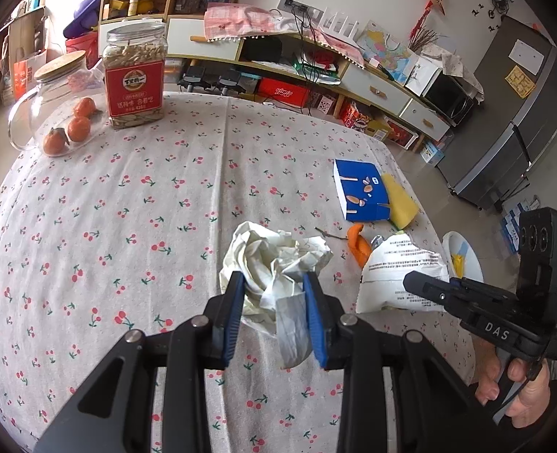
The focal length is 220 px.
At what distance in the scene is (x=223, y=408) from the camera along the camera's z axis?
12.7 centimetres

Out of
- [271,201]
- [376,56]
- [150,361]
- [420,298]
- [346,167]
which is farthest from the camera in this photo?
[376,56]

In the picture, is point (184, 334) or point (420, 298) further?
point (420, 298)

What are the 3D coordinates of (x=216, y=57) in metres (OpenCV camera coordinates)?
(-0.292, -0.805, 0.813)

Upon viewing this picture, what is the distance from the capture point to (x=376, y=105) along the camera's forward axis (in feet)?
3.610

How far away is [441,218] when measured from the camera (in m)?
1.071

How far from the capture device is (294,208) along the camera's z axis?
270 mm

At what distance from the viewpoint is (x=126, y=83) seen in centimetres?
19.4

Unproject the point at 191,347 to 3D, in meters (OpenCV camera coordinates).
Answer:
(-0.028, 0.040, 0.062)

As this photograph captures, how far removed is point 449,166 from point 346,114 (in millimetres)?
999

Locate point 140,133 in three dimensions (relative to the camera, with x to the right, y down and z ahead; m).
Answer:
(-0.191, -0.130, 0.250)

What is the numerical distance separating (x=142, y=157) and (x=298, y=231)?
211 millimetres

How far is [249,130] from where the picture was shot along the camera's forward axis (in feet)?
1.072

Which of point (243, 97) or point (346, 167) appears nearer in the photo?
point (346, 167)

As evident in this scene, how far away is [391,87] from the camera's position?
0.987 metres

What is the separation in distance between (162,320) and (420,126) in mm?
1677

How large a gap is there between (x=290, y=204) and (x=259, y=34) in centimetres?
95.4

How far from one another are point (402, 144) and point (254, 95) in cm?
109.8

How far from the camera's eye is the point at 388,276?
0.182m

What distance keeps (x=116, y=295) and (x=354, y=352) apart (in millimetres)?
183

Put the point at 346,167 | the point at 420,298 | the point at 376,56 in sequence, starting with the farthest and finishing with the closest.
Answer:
the point at 376,56 → the point at 346,167 → the point at 420,298

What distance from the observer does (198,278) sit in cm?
18.3

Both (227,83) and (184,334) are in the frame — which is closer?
(184,334)
